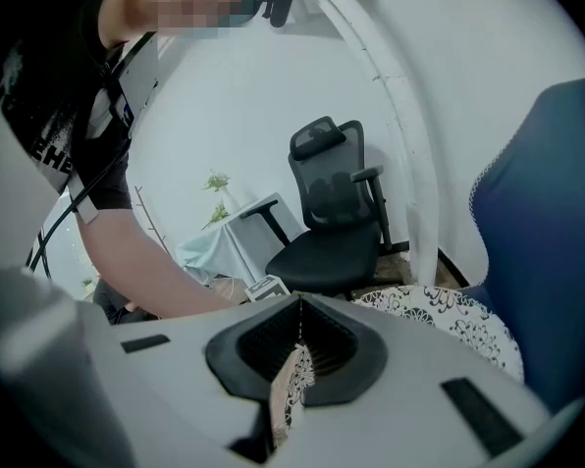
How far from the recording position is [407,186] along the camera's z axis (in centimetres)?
55.4

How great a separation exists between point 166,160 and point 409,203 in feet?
8.077

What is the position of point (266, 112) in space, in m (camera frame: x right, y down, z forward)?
(-0.204, -0.908, 0.903)

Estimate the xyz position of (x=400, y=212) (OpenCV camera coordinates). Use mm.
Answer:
(777, -147, 906)

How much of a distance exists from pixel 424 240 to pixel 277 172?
1.033m

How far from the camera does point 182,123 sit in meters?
1.151

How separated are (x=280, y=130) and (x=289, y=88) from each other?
0.325m

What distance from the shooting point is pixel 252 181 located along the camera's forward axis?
117.8 centimetres

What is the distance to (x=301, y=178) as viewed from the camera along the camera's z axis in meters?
0.928

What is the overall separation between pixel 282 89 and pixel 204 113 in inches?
31.75

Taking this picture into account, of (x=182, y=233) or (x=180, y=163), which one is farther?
(x=182, y=233)

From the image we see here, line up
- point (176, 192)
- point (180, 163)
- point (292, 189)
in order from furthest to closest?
point (176, 192) > point (180, 163) > point (292, 189)

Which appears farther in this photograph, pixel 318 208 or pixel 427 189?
pixel 318 208

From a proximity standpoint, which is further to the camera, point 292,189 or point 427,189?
point 292,189

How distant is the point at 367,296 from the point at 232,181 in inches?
52.32

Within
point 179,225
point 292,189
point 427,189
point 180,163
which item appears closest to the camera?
point 427,189

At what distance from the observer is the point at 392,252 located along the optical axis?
3.306 feet

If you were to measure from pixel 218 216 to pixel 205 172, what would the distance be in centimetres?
57.3

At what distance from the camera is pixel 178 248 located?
0.881 metres

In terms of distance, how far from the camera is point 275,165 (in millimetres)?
1063

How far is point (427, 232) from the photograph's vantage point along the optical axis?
0.480 meters

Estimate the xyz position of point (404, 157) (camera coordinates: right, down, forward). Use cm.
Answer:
(47.4, -31.9, 48.3)

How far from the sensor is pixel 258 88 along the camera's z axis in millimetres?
831
